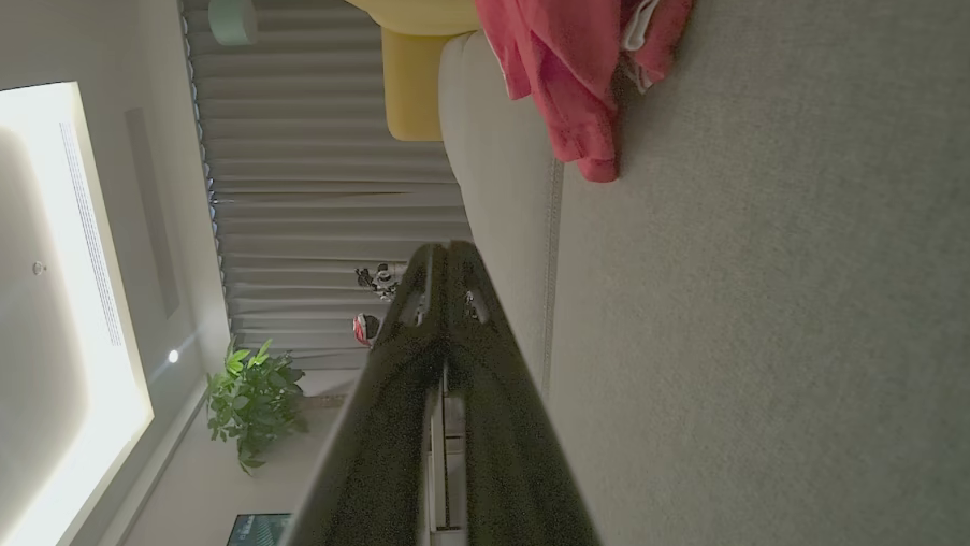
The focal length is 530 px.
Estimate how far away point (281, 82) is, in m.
3.718
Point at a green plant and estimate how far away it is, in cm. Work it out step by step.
Position in the image: (251, 390)
Opposite edges: (211, 431), (295, 368)
Size in pixels = sqrt((295 - 211)**2 + (431 - 368)**2) = 105 px
True size ~ 67.2 cm
Depth = focal length * true size / size in pixels = 530 * 67.2 / 105 = 339.2 cm
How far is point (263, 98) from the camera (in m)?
3.748
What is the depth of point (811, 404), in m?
0.163
